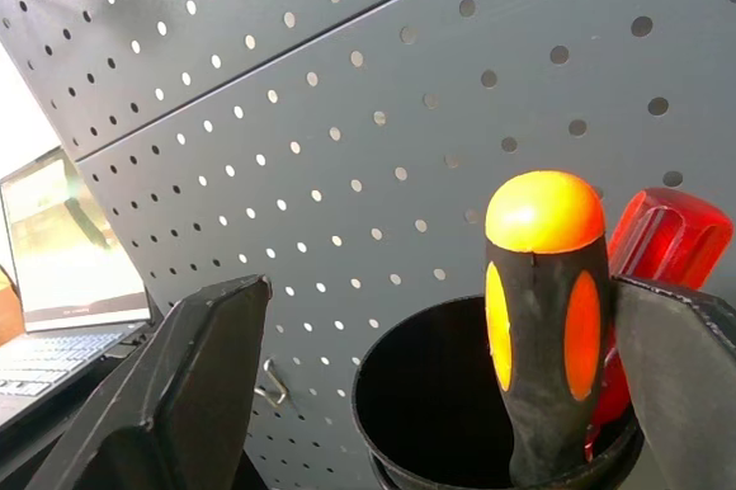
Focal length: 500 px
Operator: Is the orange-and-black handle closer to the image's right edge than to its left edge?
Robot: Yes
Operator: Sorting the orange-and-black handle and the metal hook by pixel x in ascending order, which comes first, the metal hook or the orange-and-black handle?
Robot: The metal hook
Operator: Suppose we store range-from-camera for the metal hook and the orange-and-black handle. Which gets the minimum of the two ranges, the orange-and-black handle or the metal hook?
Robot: The orange-and-black handle
